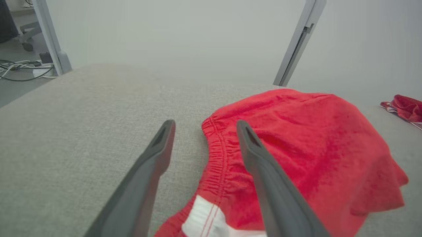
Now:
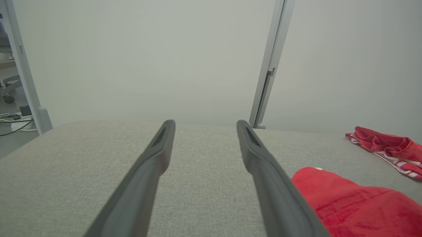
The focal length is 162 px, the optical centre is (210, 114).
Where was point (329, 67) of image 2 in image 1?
[375, 30]
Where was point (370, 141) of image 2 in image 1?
[409, 110]
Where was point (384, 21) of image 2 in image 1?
out of view
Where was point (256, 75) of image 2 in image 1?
[291, 30]
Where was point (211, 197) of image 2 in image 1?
hidden
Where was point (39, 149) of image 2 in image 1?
[69, 82]
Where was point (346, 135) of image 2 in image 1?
[381, 103]
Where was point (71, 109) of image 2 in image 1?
[92, 55]
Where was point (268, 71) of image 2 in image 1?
[305, 27]
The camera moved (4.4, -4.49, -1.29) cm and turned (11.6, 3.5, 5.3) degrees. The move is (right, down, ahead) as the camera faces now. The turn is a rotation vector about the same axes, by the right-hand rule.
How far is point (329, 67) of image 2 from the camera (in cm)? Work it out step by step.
In image 1: (375, 30)
Lens distortion: too large to triangulate
Depth ≈ 65.0 cm
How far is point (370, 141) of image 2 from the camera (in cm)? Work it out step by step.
In image 1: (409, 110)
Lens distortion: too large to triangulate
Depth ≈ 39.9 cm
